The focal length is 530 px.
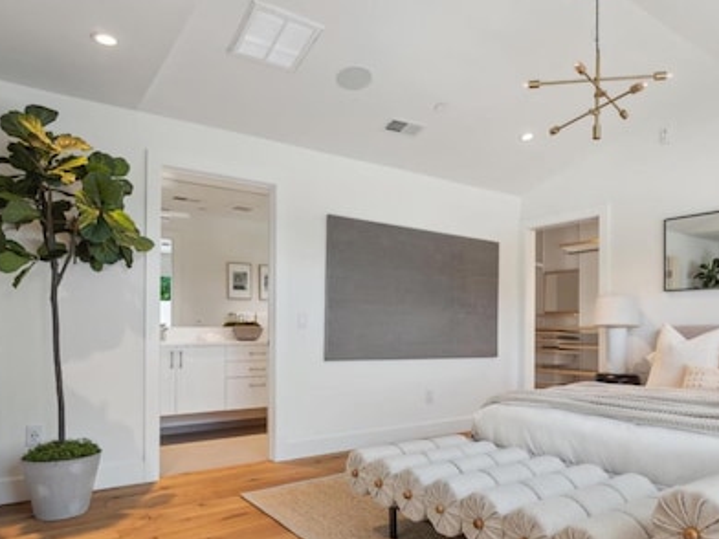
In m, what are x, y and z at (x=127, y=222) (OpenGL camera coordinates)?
(-1.25, 0.24, -3.08)

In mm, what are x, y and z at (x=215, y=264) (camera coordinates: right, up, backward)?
(-1693, 24, -6588)

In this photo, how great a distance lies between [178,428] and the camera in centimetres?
548

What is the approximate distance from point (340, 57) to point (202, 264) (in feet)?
12.3

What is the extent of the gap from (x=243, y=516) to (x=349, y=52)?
9.18ft

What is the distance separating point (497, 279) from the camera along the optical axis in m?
5.38

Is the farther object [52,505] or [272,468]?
[272,468]

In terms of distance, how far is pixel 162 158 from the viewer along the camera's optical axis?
3.78 meters

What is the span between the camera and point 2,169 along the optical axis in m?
3.36

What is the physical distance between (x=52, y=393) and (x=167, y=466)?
41.6 inches

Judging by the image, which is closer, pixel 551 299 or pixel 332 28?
pixel 332 28

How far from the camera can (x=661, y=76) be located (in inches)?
99.5

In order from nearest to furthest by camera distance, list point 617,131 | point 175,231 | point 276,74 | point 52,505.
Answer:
point 52,505 < point 276,74 < point 617,131 < point 175,231

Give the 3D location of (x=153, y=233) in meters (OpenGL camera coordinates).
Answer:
(-1.34, 0.22, -3.67)

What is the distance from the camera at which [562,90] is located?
158 inches

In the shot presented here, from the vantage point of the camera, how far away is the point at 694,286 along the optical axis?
3.98m

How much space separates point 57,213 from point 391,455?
2353mm

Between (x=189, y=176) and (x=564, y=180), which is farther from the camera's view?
(x=564, y=180)

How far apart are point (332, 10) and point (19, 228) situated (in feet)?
7.14

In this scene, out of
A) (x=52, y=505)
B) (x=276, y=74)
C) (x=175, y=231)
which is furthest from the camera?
(x=175, y=231)

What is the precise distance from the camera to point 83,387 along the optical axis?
11.2 ft

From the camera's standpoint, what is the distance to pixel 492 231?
5.37 metres

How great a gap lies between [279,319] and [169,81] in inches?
68.2
